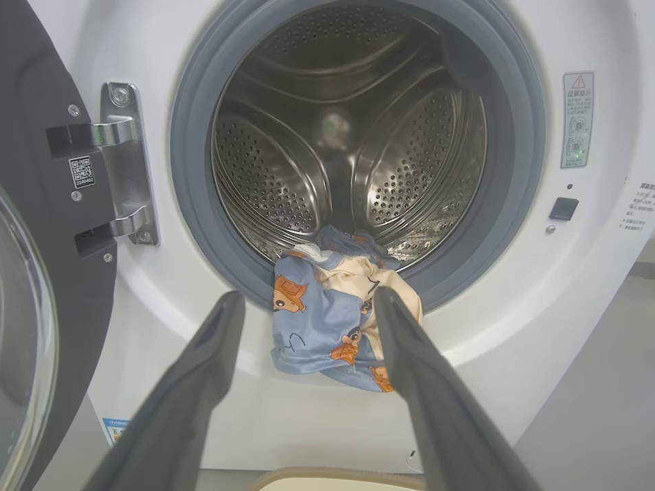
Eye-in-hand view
Operator: Can you measure the point at 281,129 to the hanging clothes at 318,335? Give it in cm.
Robot: 43 cm
Operator: Depth to the hanging clothes at 318,335, please. Give it in cm.
Robot: 31 cm
Operator: between the point at 413,154 and the point at 631,127 which is further from camera
Robot: the point at 413,154
Operator: Give me the depth of the point at 281,129. Give it in cm.
Robot: 61 cm
Operator: How far does the camera sit from the point at 97,350? Give it in cm.
Robot: 28 cm
Operator: Give me the direct distance from the point at 631,127 to the point at 97,350. Give it in cm.
Robot: 49 cm
